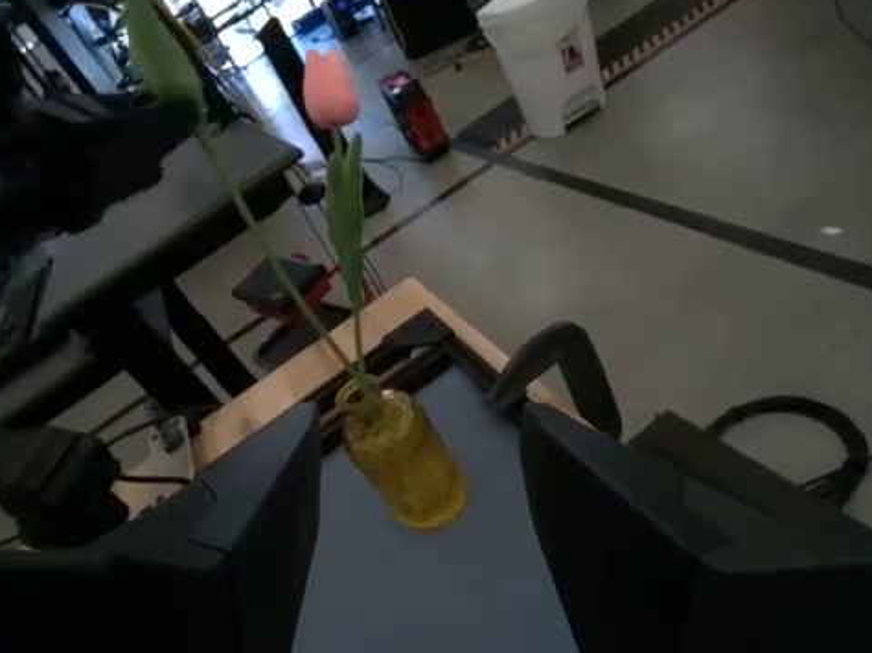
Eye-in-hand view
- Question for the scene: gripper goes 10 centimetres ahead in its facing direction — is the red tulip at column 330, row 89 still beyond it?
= yes
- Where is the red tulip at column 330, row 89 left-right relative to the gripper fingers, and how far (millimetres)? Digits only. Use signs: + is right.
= -34
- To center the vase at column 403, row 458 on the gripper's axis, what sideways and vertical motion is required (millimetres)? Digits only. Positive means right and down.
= (13, 180)
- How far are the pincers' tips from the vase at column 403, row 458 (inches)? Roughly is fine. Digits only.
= 13
